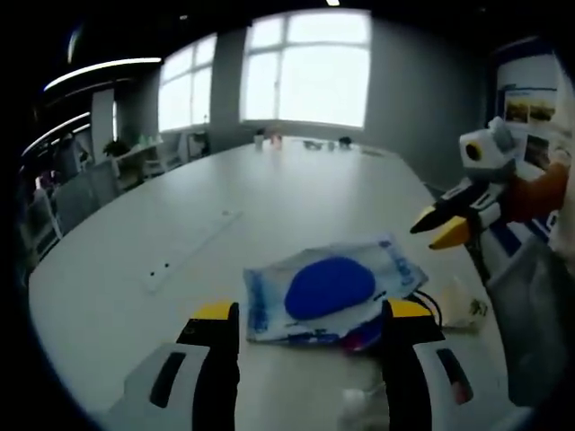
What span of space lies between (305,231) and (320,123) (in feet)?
7.03

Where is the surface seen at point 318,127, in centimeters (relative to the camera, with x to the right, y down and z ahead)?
(17.0, -117.0, 216.3)

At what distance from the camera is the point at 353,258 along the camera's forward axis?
0.25 meters

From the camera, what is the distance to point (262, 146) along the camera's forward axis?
1.25 m

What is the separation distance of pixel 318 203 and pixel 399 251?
310 millimetres

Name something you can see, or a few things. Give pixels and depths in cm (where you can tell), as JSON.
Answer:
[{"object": "small clear bottle", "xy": [358, 407]}, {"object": "blue oval lid", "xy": [331, 287], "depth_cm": 21.5}, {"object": "coiled black cable", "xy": [434, 303]}, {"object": "flat white sachet", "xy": [466, 310]}, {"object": "long cable-cover strip", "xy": [190, 252]}, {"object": "white table", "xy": [269, 197], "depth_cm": 52.1}]

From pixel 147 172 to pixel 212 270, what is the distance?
267.0 centimetres

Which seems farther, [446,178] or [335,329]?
[446,178]

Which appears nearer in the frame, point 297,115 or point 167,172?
point 167,172

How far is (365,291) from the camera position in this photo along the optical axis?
0.670ft

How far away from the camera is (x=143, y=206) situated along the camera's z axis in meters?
0.44

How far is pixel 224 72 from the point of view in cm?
203.0

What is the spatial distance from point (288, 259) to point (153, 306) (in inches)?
8.83

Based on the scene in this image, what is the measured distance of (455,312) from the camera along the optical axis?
173mm

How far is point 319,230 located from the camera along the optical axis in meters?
0.40

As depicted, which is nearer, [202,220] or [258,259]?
[258,259]

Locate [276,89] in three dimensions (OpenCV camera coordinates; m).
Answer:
(-0.373, -1.725, 2.042)

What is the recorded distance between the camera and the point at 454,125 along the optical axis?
4.969 ft
